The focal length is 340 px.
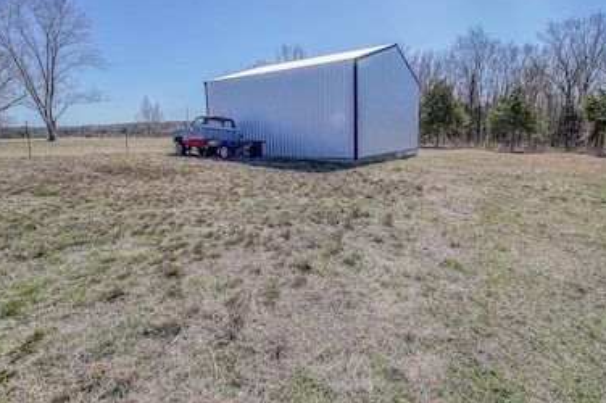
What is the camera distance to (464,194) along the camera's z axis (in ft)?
25.8

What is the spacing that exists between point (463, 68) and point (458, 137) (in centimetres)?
807

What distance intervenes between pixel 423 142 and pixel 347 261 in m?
26.7

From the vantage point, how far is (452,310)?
10.0 ft

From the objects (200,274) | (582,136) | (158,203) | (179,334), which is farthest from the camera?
(582,136)

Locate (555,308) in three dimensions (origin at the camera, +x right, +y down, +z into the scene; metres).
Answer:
(2.25, 0.94, 3.02)

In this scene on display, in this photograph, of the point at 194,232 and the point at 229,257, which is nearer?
the point at 229,257

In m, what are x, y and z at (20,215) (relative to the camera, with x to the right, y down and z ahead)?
(-4.68, 0.20, 5.95)

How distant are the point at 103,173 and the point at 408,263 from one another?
32.0 feet

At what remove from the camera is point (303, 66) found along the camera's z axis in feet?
47.3

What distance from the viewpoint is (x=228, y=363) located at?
7.97 ft

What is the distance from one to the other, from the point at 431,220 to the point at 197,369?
4588 mm

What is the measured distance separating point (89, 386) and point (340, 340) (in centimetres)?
165

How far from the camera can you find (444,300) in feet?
10.6

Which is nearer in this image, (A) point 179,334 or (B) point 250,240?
(A) point 179,334

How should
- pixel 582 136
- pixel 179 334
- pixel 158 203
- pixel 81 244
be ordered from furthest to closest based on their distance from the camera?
pixel 582 136 > pixel 158 203 > pixel 81 244 > pixel 179 334

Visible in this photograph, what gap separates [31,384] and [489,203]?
7.31 meters

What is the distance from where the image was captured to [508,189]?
27.5ft

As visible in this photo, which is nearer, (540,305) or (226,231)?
(540,305)

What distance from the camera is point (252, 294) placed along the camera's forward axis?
11.1 ft

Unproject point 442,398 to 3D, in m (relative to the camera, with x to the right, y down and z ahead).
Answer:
(0.84, 1.17, 2.08)

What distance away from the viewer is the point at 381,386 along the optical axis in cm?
221

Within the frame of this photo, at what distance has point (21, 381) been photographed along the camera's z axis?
7.45ft
